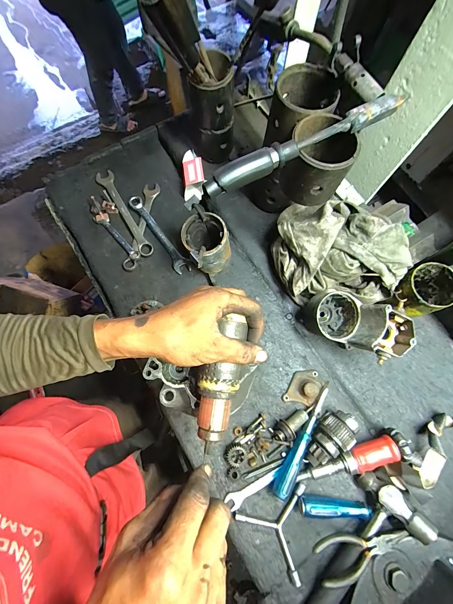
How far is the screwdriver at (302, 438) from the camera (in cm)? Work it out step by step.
Opposite edges: (325, 383), (279, 500)
Actual size across the line of sight ≈ 20.5 cm
Size in the image = √((325 − 279)² + (500 − 383)²) = 126 px
Focal length ≈ 270 px
Distance = focal length × actual size / size in the image = 270 × 20.5 / 126 = 43.9 cm
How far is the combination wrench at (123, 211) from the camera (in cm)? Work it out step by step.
Opposite edges: (99, 173), (145, 257)
Actual size across the line of sight ≈ 19.6 cm
Size in the image = √((145 − 99)² + (257 − 173)²) = 96 px
Distance = focal length × actual size / size in the image = 270 × 19.6 / 96 = 55.1 cm
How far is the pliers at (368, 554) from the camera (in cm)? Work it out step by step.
Opposite edges: (315, 553), (404, 530)
Actual size across the line of sight ≈ 12.9 cm
Size in the image = √((404 − 315)² + (553 − 530)²) = 92 px
Distance = focal length × actual size / size in the image = 270 × 12.9 / 92 = 37.9 cm
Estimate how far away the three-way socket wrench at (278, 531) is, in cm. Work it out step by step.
Opposite edges: (298, 483), (298, 588)
Actual size across the line of sight ≈ 15.8 cm
Size in the image = 588 − 483 = 105 px
Distance = focal length × actual size / size in the image = 270 × 15.8 / 105 = 40.6 cm
